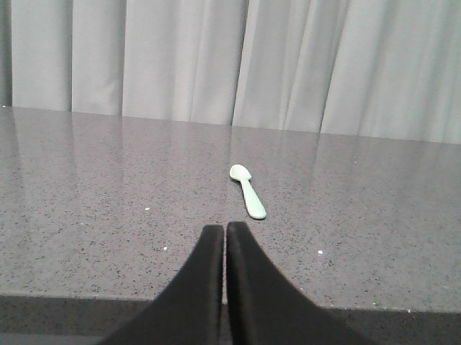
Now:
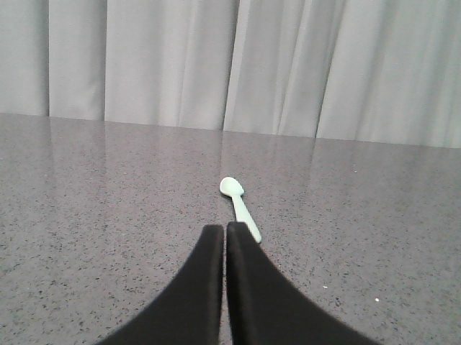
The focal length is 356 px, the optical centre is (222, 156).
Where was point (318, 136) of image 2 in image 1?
[322, 131]
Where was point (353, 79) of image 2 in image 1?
[355, 77]
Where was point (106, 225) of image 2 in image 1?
[131, 201]
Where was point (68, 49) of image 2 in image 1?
[90, 49]
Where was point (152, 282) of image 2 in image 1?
[173, 244]
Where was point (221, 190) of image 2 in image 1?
[231, 176]
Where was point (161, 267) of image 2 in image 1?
[180, 233]
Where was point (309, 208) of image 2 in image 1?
[310, 191]
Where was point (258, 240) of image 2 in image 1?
[263, 216]
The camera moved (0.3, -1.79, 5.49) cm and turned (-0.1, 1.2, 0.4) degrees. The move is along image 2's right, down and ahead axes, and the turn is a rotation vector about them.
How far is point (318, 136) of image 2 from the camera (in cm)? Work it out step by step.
Match in image 1: (322, 131)
Lens distortion: small
Without the rotation = (322, 131) rotated by (0.1, -1.2, -0.4) degrees = (314, 130)
Shift in y = 130 - 136 = -6 px, too small to triangulate
Depth by eye ≈ 86.4 cm
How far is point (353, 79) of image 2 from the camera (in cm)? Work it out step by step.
Match in image 1: (355, 77)
Lens distortion: small
Without the rotation = (355, 77) rotated by (0.1, -1.2, -0.4) degrees = (346, 76)
Shift in x = 346 - 353 = -7 px, too small to triangulate
Depth by eye ≈ 81.7 cm
